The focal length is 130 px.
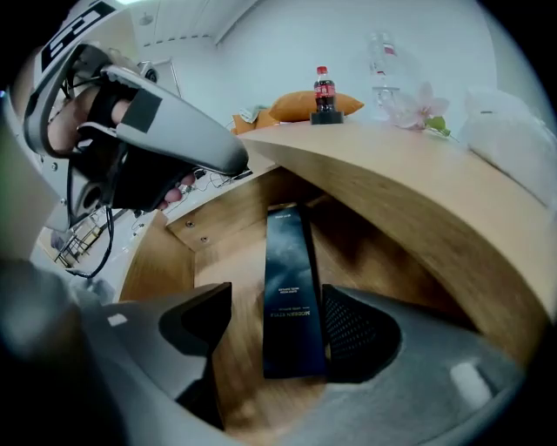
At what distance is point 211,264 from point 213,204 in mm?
78

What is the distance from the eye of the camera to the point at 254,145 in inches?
5.34

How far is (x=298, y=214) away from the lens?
6.11 inches

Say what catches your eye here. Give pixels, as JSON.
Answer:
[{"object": "dark box", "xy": [287, 271]}]

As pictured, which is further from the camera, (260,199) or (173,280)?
(260,199)

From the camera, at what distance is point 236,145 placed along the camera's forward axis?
0.231 feet

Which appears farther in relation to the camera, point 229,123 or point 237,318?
point 229,123

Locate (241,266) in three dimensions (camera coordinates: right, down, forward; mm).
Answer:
(-40, 55, 145)

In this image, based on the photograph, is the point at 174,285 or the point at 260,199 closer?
the point at 174,285

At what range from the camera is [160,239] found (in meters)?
0.12

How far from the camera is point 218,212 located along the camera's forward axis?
0.16m

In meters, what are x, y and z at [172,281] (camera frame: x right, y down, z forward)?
(-0.109, 0.065, 0.110)

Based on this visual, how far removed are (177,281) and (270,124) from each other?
2263 millimetres

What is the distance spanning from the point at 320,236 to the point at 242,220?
105 millimetres

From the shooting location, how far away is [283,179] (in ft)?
0.55

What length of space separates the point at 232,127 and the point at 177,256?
321.8cm

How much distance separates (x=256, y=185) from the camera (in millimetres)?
158

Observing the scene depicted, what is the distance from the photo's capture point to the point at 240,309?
0.11 metres
